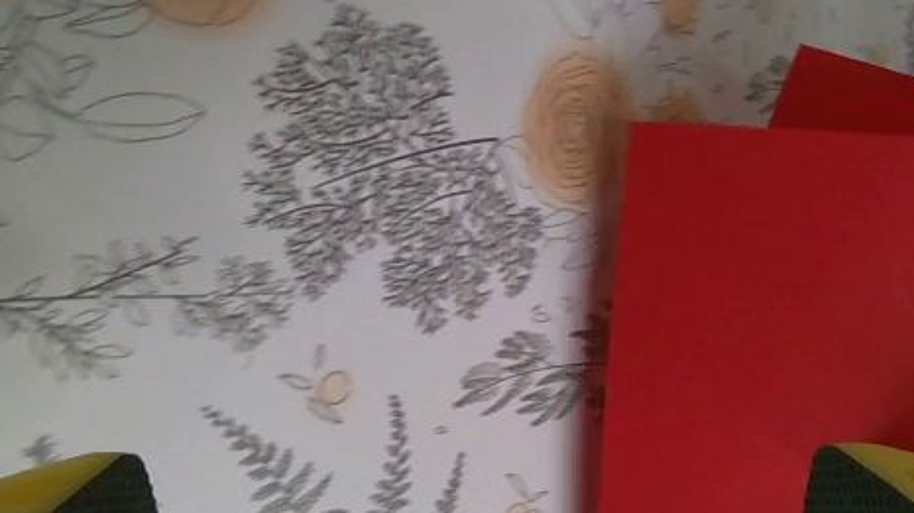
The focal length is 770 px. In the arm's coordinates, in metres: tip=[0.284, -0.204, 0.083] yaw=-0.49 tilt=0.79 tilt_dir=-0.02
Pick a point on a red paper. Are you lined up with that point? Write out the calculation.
Red paper: at (824, 287)
Going straight down, the gripper lands at: (232, 351)
Offset right in the picture ≈ 0.119 m
Offset up in the picture ≈ 0.001 m
Picture right, in the arm's axes = (cos(yaw), sin(yaw)) = (cos(-0.49), sin(-0.49)) = (0.882, -0.471)
Picture up, in the arm's axes = (-sin(yaw), cos(yaw)) = (0.471, 0.882)
Move = offset right × picture right + offset up × picture up = 0.119 × (0.882, -0.471) + 0.001 × (0.471, 0.882) = (0.105, -0.055) m
Goal = tip + move = (0.284, -0.204) + (0.105, -0.055) = (0.389, -0.259) m
Distance to move = √(0.105² + (-0.055)²) = 0.119 m
Lined up (within 0.02 m)? 0.119 ≥ 0.02, so no
